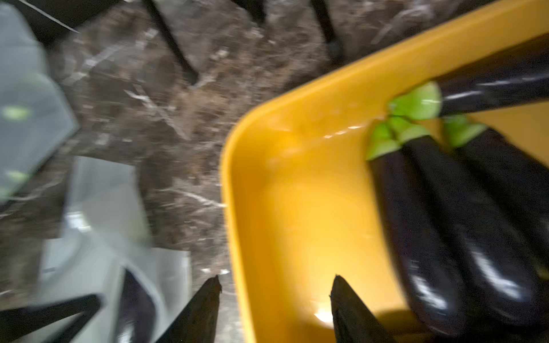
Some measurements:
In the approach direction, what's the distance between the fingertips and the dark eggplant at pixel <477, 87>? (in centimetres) 9.6cm.
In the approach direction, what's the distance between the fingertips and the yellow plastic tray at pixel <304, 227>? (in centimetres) 10.2cm.
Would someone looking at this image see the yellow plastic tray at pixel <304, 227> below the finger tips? No.
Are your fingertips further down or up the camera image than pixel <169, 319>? Up.
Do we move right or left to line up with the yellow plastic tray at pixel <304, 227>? Right.
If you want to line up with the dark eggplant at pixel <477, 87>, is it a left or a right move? Right.
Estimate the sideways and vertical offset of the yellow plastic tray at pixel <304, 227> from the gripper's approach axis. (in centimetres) 3.4cm right and 5.3cm down.
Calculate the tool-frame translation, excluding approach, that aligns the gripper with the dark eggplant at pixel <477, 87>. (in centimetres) 15.4cm right and 7.9cm up.
